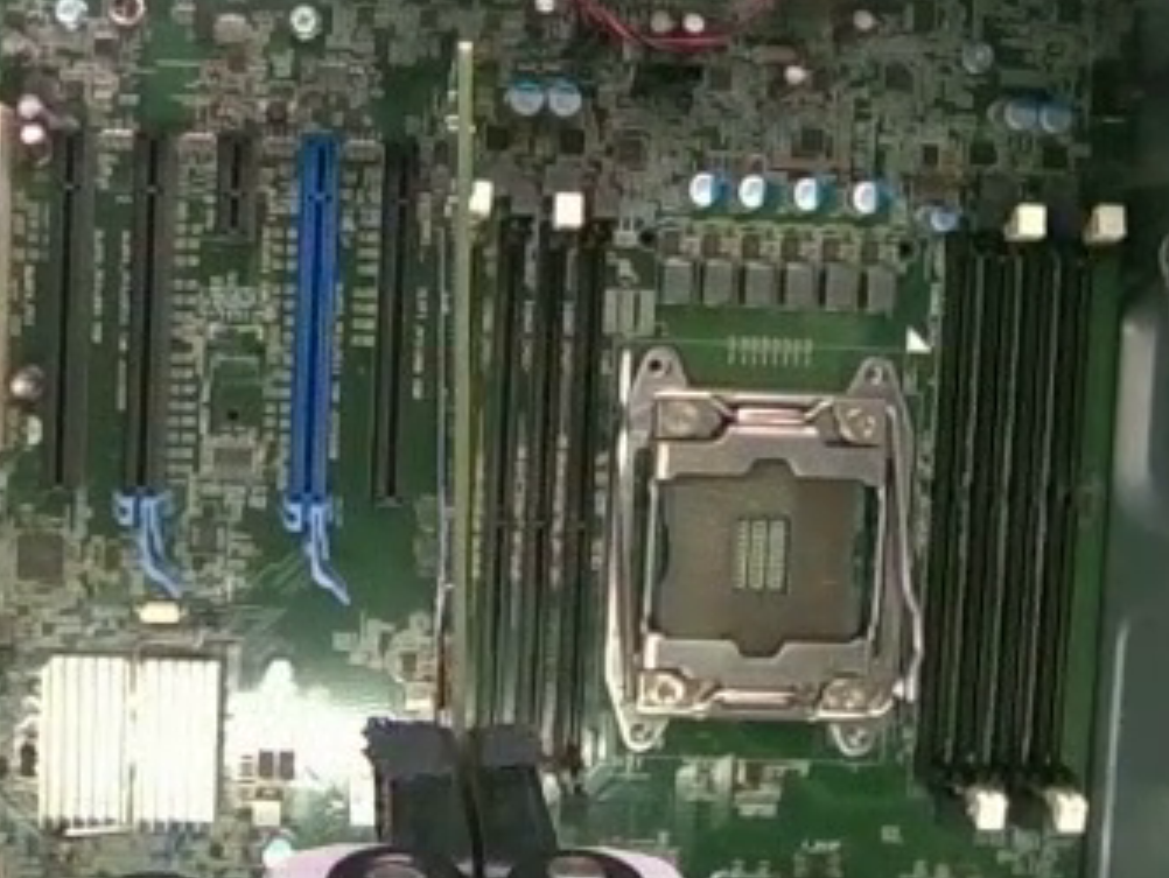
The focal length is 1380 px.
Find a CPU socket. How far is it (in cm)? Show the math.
Position in the image: (757, 529)
Edges: (763, 393), (763, 718)
Span in the image = 718 − 393 = 325 px
Real span ≈ 8.3 cm
Distance = focal length × real span ÷ span in the image = 1380 × 8.3 ÷ 325 = 35.2 cm
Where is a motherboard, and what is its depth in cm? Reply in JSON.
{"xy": [358, 351], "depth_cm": 35.0}
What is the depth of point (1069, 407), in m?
0.354
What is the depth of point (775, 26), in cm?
35.0
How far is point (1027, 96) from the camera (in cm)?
35.2
